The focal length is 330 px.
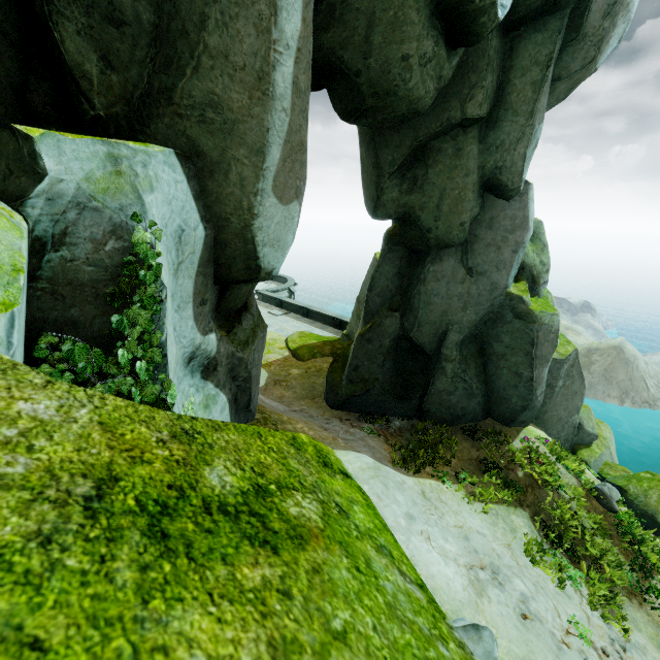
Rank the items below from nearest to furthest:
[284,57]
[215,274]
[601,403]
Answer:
[284,57] → [215,274] → [601,403]

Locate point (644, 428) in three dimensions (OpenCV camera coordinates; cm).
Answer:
(3212, 1007, 3375)

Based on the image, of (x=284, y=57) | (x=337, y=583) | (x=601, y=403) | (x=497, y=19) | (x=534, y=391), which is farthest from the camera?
(x=601, y=403)

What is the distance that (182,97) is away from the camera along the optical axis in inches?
153

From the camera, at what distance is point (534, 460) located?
10.1 m

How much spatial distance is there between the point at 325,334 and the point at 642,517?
16.9 m

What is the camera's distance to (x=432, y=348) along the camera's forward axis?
35.7 feet

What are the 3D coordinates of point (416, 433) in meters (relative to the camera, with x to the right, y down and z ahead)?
(2.84, 3.42, 10.88)

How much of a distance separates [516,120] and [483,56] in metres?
1.70

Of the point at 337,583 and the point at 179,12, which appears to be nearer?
the point at 337,583

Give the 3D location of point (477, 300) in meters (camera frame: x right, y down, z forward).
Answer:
(4.60, -0.91, 10.26)

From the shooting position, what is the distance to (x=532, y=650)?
20.2ft

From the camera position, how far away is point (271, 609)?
0.55m

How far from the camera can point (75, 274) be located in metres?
3.04

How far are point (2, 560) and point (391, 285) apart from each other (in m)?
10.9

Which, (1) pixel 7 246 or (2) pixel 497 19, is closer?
(1) pixel 7 246

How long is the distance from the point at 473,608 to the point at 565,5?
12984mm

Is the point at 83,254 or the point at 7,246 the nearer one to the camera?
the point at 7,246

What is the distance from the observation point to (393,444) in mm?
10344

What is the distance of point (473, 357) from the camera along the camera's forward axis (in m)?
11.0

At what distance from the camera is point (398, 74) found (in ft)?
19.7

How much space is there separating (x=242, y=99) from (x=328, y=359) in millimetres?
13921

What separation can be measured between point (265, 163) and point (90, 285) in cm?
263
